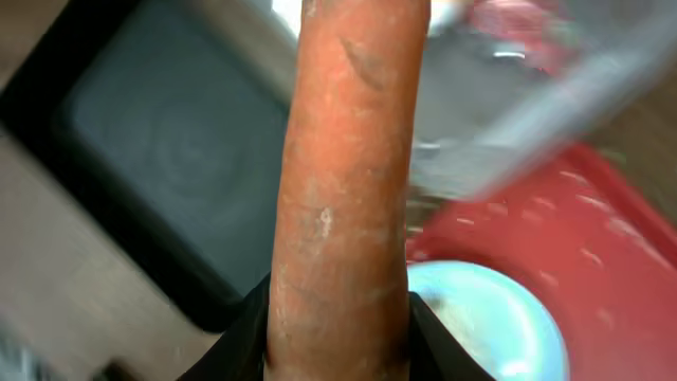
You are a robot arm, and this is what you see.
**Question:** Let me know the depth of the orange carrot at 344,159. [centimeters]
**Answer:** 7 cm

**Question:** What's the distance from my viewpoint to point 396,90? [centimeters]
**Answer:** 8 cm

**Question:** What distance separates point 174,141 from the camera? [centimeters]
**Answer:** 31 cm

**Question:** If you stretched a string from point 451,325 straight to point 174,141, how long would it be? [centimeters]
**Answer:** 29 cm

**Question:** What's the distance from my viewpoint to point 456,265? [centimeters]
**Answer:** 28 cm

**Question:** What's the z-distance of point 536,130 from the camera? [centimeters]
**Answer:** 28 cm

**Question:** Looking at this photo, what's the depth of point 529,290? [centimeters]
**Answer:** 29 cm

**Question:** Which is farther out, point 451,325 or point 261,300?
**Answer:** point 451,325

